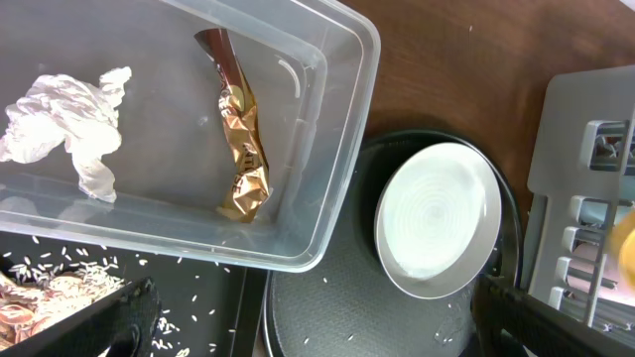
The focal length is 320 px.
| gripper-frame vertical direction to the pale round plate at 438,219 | down |
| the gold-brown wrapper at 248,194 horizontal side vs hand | left |
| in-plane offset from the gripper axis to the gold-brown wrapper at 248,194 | left: 2.3 inches; down: 2.4 inches |
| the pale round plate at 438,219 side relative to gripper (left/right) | right |
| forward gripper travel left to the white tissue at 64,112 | 5.4 inches |
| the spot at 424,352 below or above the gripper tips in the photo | below |
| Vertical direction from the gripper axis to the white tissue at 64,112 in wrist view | up |
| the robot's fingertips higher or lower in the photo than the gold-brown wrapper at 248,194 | lower |
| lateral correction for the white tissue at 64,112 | left |
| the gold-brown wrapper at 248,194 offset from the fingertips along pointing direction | 6.8 inches |
